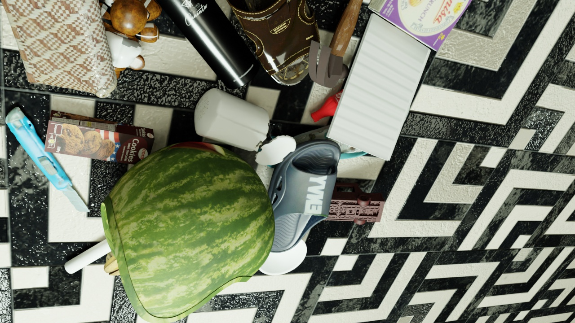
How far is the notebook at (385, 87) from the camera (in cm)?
70.0
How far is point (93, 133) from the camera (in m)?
0.599
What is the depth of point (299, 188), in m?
0.696
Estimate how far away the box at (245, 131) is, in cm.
65.7
